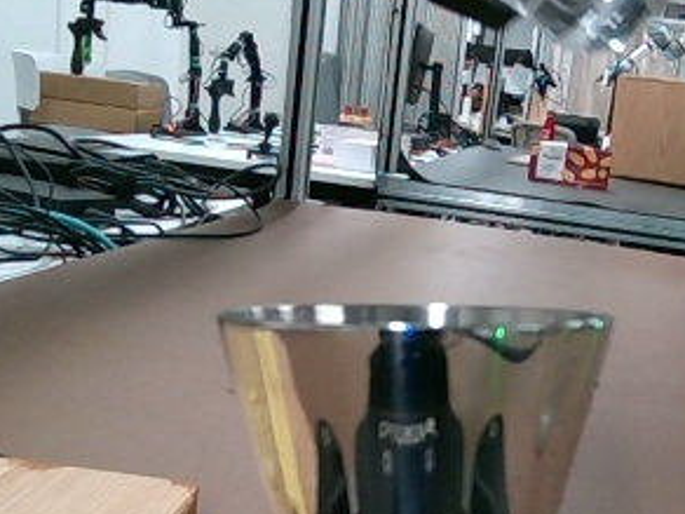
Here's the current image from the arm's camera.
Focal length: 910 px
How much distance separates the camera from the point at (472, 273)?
The camera is 981 mm from the point at (472, 273).

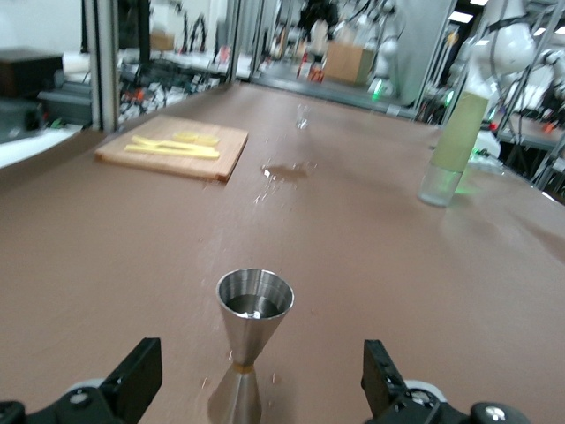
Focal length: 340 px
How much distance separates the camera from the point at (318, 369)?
The camera is 308 mm from the point at (318, 369).

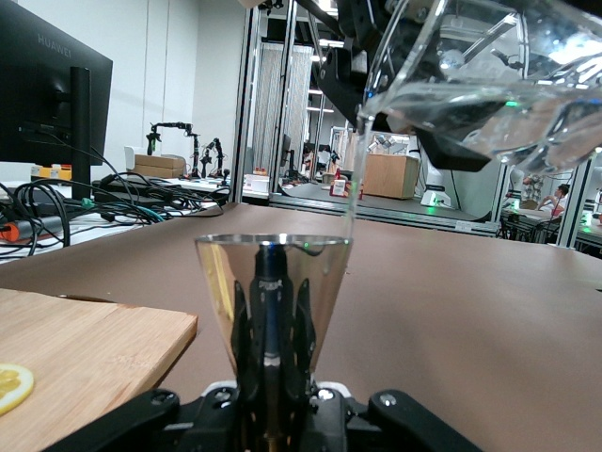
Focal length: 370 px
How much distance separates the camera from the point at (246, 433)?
The camera is 107 mm from the point at (246, 433).

